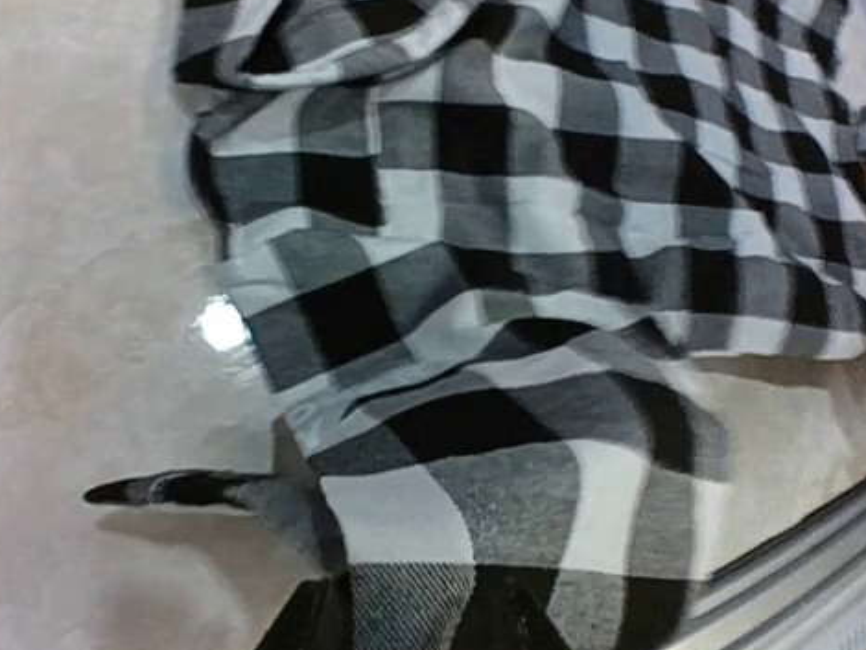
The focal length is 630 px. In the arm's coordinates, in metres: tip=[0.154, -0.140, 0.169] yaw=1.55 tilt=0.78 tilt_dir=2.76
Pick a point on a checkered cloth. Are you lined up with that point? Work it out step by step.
Checkered cloth: at (522, 148)
Spot straight below the gripper: (276, 519)
Gap right in the picture ≈ 0.112 m
Gap up in the picture ≈ 0.180 m
Picture right, in the arm's axes = (cos(yaw), sin(yaw)) = (cos(1.55), sin(1.55)) = (0.021, 1.000)
Picture up, in the arm's axes = (-sin(yaw), cos(yaw)) = (-1.000, 0.021)
Move = gap right × picture right + gap up × picture up = 0.112 × (0.021, 1.000) + 0.180 × (-1.000, 0.021) = (-0.178, 0.116) m
New position = tip + move = (0.154, -0.140) + (-0.178, 0.116) = (-0.024, -0.024) m
Length of the move = √((-0.178)² + 0.116²) = 0.212 m
Lined up (within 0.02 m)? 0.212 ≥ 0.02, so no
